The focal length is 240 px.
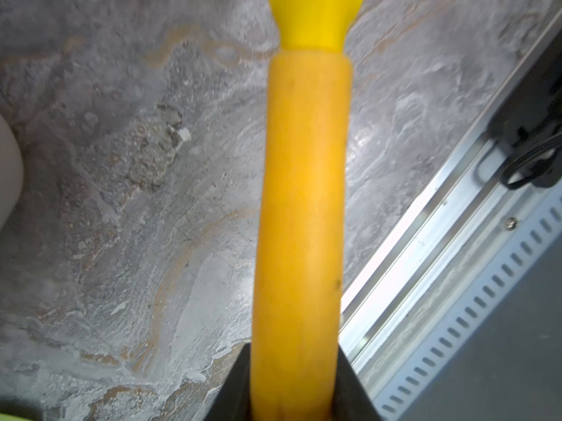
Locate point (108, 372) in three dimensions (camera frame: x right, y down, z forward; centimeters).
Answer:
(-11.6, 10.2, 16.1)

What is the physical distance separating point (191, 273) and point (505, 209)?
0.232 metres

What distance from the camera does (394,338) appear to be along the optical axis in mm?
191

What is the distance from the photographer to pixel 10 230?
133 millimetres

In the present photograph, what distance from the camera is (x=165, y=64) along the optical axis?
12.4 cm

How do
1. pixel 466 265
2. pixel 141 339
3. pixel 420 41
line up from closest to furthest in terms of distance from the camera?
1. pixel 420 41
2. pixel 141 339
3. pixel 466 265

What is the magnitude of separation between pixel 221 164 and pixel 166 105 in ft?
0.129

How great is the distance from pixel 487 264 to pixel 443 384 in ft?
0.378

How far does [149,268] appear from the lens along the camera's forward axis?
0.148 m

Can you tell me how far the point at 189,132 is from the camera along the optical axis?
13.3cm

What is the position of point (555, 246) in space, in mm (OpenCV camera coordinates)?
(229, 28, 188)

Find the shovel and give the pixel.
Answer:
(305,201)

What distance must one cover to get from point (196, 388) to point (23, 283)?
12.5 cm

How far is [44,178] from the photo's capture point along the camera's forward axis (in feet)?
0.422

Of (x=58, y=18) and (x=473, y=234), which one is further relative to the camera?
(x=473, y=234)

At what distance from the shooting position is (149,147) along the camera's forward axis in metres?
0.132

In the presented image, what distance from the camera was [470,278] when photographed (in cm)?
18.6

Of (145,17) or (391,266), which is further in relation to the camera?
(391,266)
